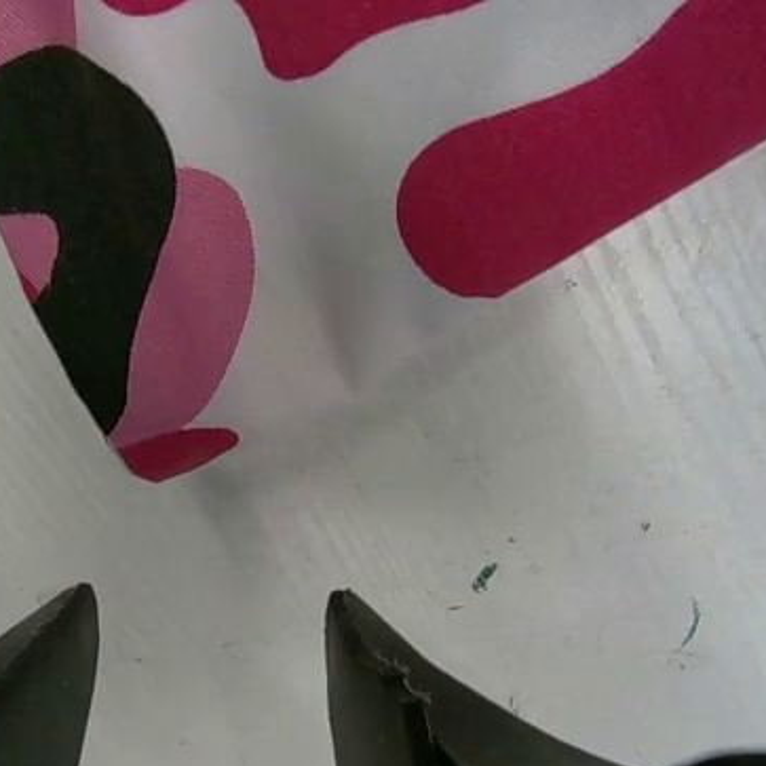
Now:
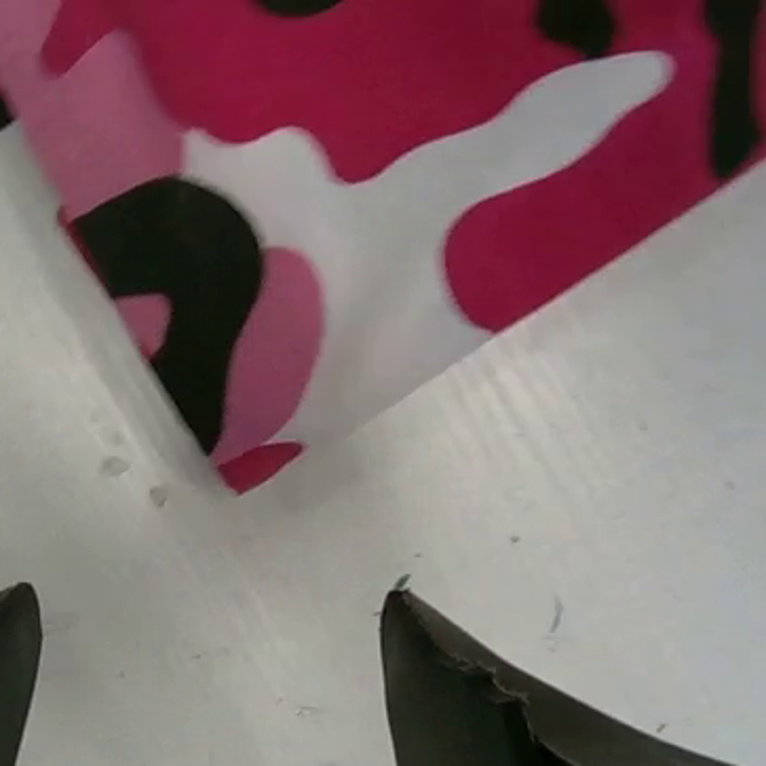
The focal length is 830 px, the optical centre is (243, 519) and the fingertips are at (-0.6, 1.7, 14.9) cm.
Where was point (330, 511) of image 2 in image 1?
[394, 478]
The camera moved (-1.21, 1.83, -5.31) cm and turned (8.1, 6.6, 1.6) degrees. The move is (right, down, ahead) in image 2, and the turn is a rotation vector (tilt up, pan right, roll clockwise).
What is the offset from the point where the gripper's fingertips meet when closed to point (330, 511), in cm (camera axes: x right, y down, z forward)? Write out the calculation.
In image 1: (394, 478)
Lens distortion: small
Without the rotation = (394, 478) rotated by (-8.1, -6.6, -1.6) degrees = (297, 593)
Parallax in y = 593 − 511 = 82 px
Pixels from centre = 593 − 519 = 74 px
Depth = (focal length × move down − pixels from centre × move ahead) ÷ parallax = (830 × 1.83 − 74 × (-5.31)) ÷ 82 = (1518.9 − (-392.94)) ÷ 82 = 1911.84 ÷ 82 = 23.3 cm
Right of the camera = (x − centre x) × depth ÷ focal length = (330 − 243) × 23.3 ÷ 830 = 2.4 cm
Down from the camera = (y − centre y) × depth ÷ focal length = (511 − 519) × 23.3 ÷ 830 = -0.2 cm
From the fingertips = (right, down, depth) − fingertips = (2.4, -0.2, 23.3) − (-0.6, 1.7, 14.9) = (3.0, -1.9, 8.4) cm
Is that point where the fingertips would close? no
